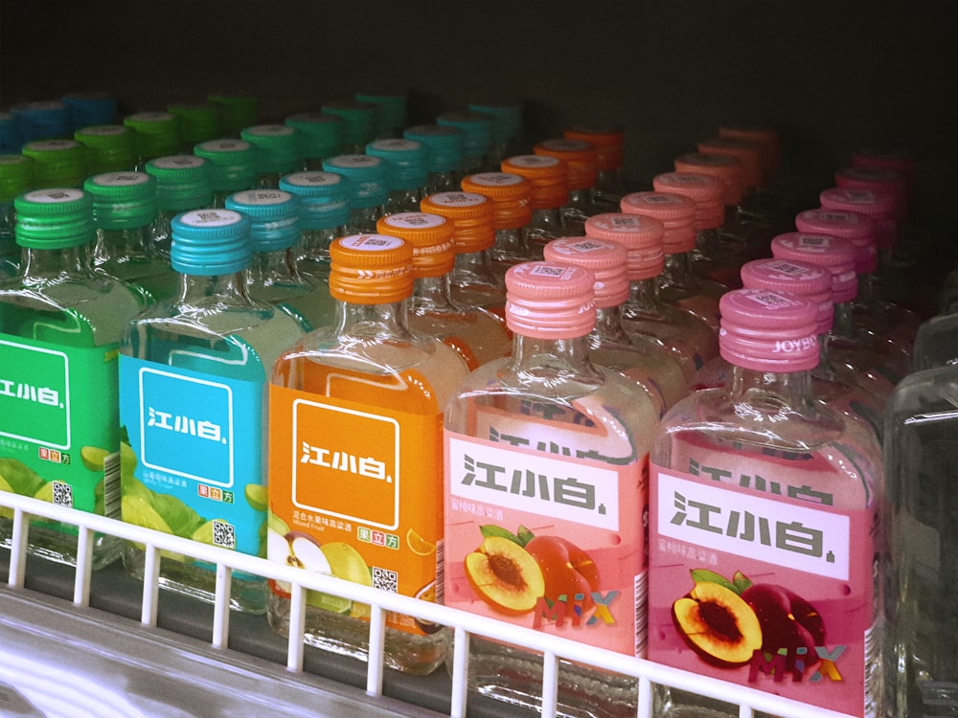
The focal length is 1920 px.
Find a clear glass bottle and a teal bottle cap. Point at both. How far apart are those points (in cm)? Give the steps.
Clear glass bottle: at (371, 422), depth ≈ 66.0 cm
Teal bottle cap: at (54, 218), depth ≈ 72.1 cm
Gap across the image ≈ 14.4 cm
Depth gap = 72.1 - 66.0 = 6.1 cm
Total distance = sqrt(gap across the image^2 + depth gap^2) = sqrt(14.4^2 + 6.1^2) = 15.6 cm
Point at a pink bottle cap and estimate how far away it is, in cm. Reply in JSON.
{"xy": [767, 330], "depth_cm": 59.6}
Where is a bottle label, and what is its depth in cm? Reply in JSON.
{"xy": [549, 524], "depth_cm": 64.0}
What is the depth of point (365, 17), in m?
0.963
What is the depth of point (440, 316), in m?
0.733
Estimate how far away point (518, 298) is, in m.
0.622
